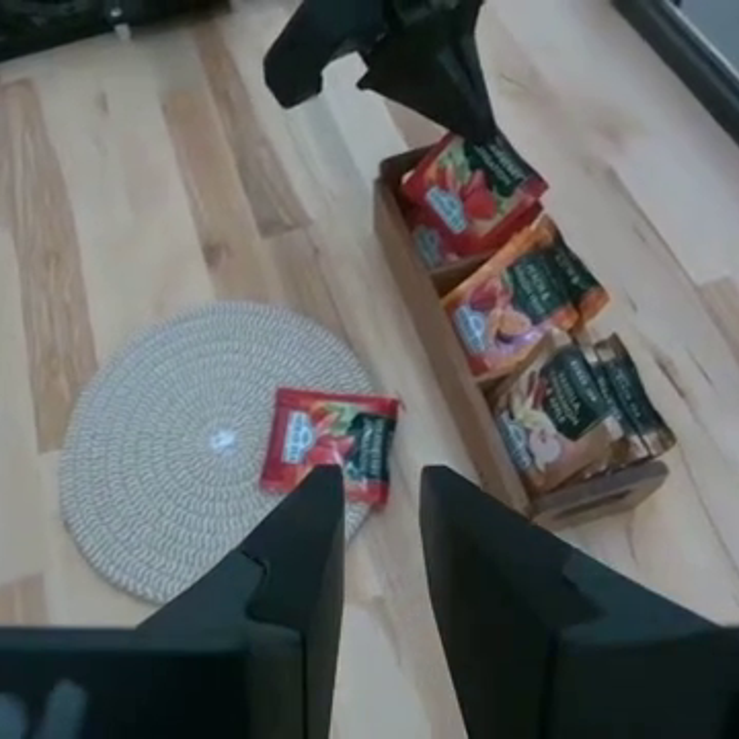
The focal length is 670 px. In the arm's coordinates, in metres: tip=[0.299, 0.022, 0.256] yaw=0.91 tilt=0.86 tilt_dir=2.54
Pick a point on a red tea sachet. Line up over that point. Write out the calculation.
Red tea sachet: at (475, 189)
Going straight down, the gripper lands at: (378, 655)
Offset right in the image ≈ 0.070 m
Offset up in the image ≈ 0.258 m
Image right, in the arm's axes = (cos(yaw), sin(yaw)) = (cos(0.91), sin(0.91)) = (0.614, 0.790)
Image up, in the arm's axes = (-sin(yaw), cos(yaw)) = (-0.790, 0.614)
Move = offset right * image right + offset up * image up = 0.070 * (0.614, 0.790) + 0.258 * (-0.790, 0.614) = (-0.161, 0.214) m
Target = tip + move = (0.299, 0.022) + (-0.161, 0.214) = (0.138, 0.236) m
Distance to move = sqrt((-0.161)^2 + 0.214^2) = 0.268 m
Lined up already (within 0.02 m)? 0.268 >= 0.02, so no
